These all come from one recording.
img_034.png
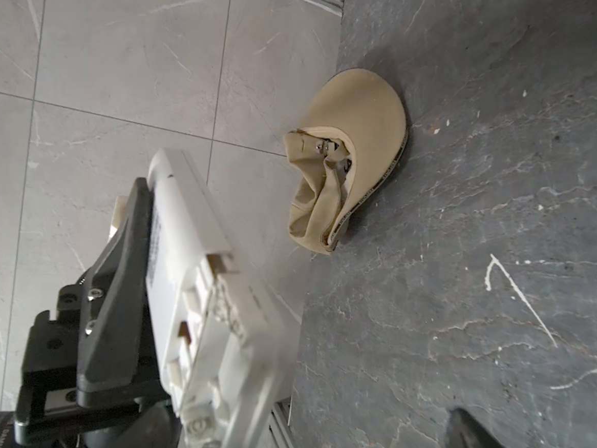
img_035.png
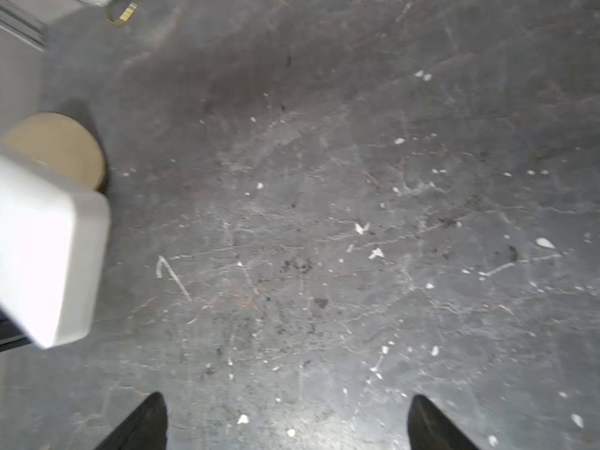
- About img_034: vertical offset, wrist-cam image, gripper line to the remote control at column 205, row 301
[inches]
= up 1.3
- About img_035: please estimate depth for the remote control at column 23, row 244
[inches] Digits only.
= 4.0
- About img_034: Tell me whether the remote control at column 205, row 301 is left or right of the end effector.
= left
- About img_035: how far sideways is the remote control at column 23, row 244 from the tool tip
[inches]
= left 3.5
